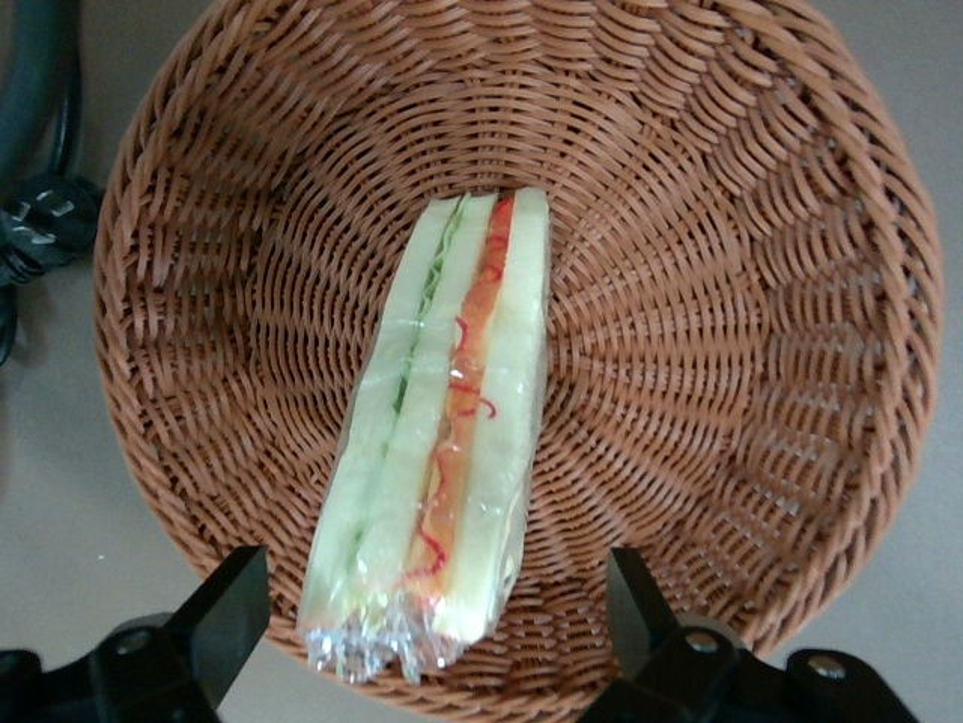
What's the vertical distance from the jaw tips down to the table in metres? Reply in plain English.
To bring its tips level with the table, the hand must descend 0.103 m.
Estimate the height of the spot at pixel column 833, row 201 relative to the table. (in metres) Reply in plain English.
The spot at pixel column 833, row 201 is 0.041 m above the table.
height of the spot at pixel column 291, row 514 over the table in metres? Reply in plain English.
Measured up from the table, the spot at pixel column 291, row 514 is at 0.021 m.
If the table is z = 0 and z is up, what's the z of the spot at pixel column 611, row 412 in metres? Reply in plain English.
The spot at pixel column 611, row 412 is 0.015 m above the table.
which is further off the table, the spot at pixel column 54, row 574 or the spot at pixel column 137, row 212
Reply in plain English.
Of the spot at pixel column 54, row 574 and the spot at pixel column 137, row 212, the spot at pixel column 137, row 212 is higher.
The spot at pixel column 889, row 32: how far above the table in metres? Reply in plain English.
Relative to the table, the height of the spot at pixel column 889, row 32 is 0.000 m.
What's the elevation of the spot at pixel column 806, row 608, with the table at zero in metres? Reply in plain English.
The spot at pixel column 806, row 608 is 0.055 m above the table.
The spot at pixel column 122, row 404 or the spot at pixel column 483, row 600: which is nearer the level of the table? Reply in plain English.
The one that's lower is the spot at pixel column 122, row 404.
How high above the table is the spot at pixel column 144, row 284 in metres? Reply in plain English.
The spot at pixel column 144, row 284 is 0.045 m above the table.
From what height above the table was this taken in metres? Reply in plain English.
The lens's height over the table is 0.245 m.
